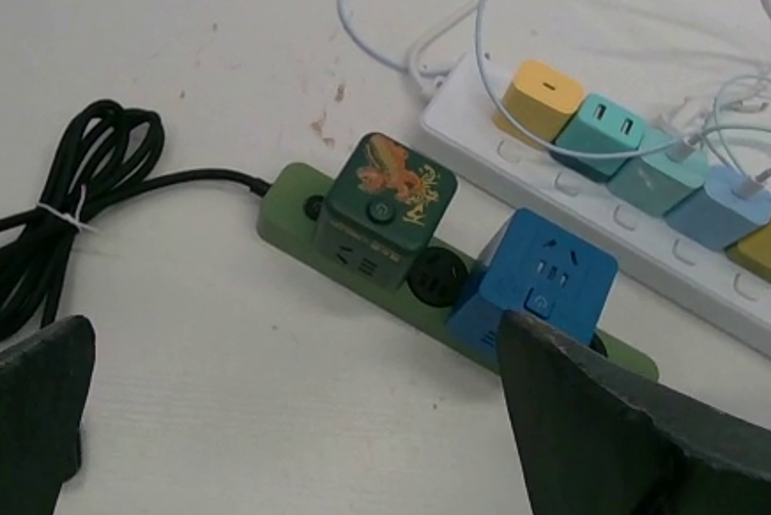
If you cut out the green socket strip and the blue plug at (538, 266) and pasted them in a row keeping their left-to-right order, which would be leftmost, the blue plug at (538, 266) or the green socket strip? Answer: the green socket strip
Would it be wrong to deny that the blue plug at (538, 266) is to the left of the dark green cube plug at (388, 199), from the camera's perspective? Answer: no
